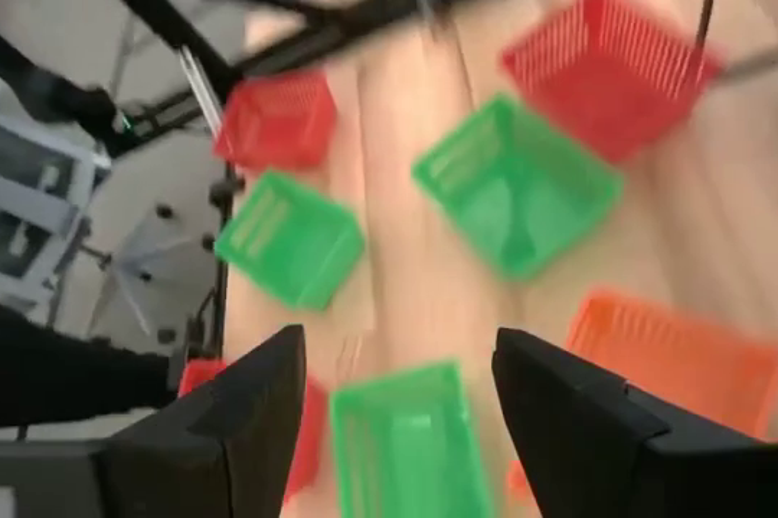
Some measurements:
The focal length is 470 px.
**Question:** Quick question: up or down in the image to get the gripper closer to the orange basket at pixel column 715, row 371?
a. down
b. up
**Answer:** a

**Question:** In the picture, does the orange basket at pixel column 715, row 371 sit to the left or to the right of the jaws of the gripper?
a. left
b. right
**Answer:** b

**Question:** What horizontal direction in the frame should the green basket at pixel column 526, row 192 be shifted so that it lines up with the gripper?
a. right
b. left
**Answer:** b

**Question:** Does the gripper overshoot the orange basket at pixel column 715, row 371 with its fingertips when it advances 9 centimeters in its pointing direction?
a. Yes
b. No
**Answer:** b

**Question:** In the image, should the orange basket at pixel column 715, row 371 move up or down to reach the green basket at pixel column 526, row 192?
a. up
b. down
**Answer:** a

